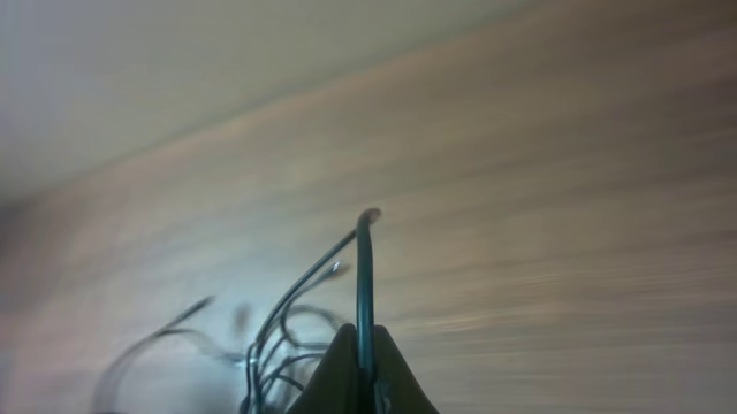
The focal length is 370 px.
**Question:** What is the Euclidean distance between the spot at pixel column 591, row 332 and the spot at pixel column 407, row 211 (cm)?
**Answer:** roughly 19.5 cm

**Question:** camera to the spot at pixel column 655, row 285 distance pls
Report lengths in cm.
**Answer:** roughly 27.8 cm

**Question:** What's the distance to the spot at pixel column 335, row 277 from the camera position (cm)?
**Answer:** roughly 39.1 cm

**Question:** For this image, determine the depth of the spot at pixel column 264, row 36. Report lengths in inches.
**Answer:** roughly 20.1 in

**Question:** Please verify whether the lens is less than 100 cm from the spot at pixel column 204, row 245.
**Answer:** yes

